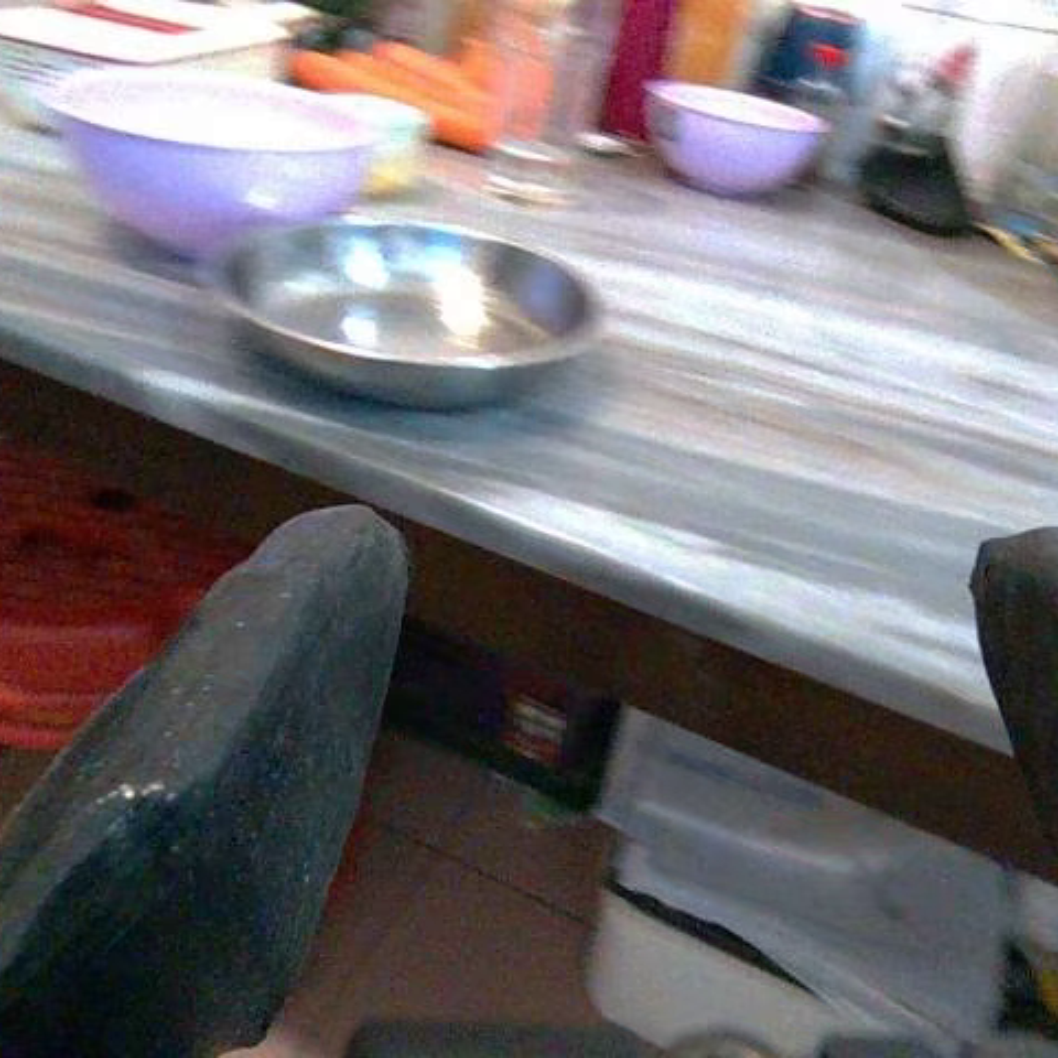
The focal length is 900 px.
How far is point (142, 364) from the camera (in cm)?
31.9
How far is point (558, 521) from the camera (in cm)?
27.9
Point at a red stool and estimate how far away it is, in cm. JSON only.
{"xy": [45, 583], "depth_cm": 58.6}
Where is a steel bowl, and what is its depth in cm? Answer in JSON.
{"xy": [404, 314], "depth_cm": 38.2}
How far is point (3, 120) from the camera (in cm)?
54.0
